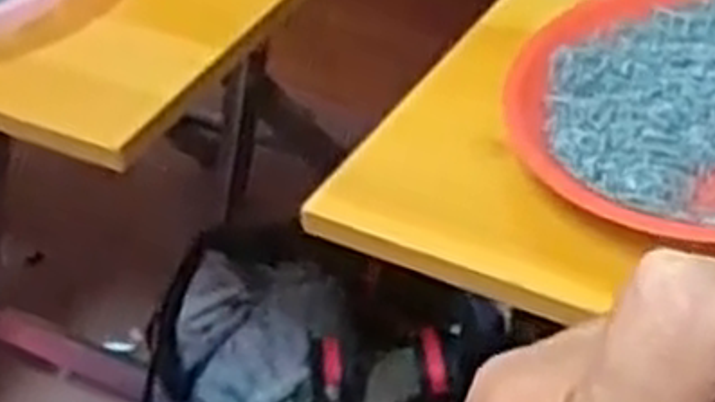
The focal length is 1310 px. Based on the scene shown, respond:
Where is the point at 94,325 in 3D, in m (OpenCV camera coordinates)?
(-0.260, 0.123, 1.315)

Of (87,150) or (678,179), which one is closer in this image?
(678,179)

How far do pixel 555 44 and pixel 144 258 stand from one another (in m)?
0.755

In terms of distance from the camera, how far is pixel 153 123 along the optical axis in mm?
688

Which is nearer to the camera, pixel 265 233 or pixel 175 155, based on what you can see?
pixel 265 233

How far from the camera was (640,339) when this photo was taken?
0.217 meters

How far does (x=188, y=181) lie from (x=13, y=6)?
0.567m

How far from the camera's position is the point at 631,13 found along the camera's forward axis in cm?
65.9

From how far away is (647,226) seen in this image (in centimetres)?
56.4

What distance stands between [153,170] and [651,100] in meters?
0.769

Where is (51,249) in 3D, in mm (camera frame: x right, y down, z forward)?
(-292, 47, 1273)

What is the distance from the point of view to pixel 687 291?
21.6cm

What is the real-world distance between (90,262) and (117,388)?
130 millimetres

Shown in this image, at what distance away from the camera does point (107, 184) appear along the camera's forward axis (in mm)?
1285

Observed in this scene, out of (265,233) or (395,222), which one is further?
(265,233)

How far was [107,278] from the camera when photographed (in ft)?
4.301

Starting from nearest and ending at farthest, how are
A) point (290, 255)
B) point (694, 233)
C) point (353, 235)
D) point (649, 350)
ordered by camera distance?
point (649, 350), point (694, 233), point (353, 235), point (290, 255)

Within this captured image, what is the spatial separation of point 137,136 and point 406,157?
0.143m

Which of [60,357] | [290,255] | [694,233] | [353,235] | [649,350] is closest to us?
[649,350]

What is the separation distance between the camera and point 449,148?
0.648 metres

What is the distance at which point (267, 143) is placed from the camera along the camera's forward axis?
1.067 meters

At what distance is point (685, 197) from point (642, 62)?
3.56 inches

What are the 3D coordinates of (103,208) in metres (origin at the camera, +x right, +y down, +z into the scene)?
(-0.245, 0.007, 1.287)
